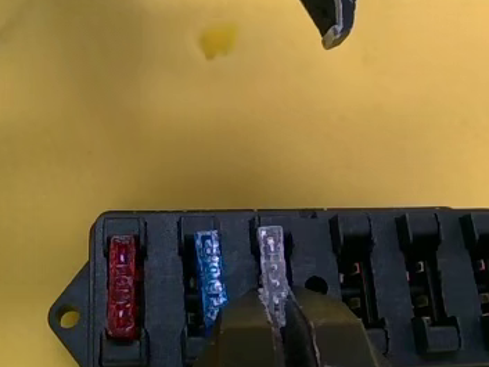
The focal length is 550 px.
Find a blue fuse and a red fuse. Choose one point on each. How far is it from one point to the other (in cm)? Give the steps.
Blue fuse: at (209, 267), depth ≈ 10.8 cm
Red fuse: at (123, 248), depth ≈ 11.0 cm
Difference across the image ≈ 1.8 cm
Depth difference = 11.0 - 10.8 = 0.2 cm
Straight-line distance = sqrt(difference across the image^2 + depth difference^2) = sqrt(1.8^2 + 0.2^2) = 1.8 cm
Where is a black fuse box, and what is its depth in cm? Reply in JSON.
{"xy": [423, 274], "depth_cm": 11.9}
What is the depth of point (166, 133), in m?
0.141
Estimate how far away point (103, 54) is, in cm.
14.7
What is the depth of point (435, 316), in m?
0.115
